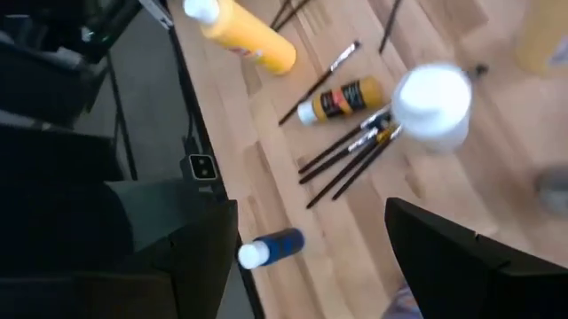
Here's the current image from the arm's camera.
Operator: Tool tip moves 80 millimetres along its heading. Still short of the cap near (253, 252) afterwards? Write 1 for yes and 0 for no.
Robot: 1
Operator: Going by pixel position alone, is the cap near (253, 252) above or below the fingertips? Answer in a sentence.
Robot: In the photo, the cap near (253, 252) is below the fingertips.
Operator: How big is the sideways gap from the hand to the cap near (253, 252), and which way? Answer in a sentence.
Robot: Taken left-right from the claw, the cap near (253, 252) is located 51 millimetres to the left.
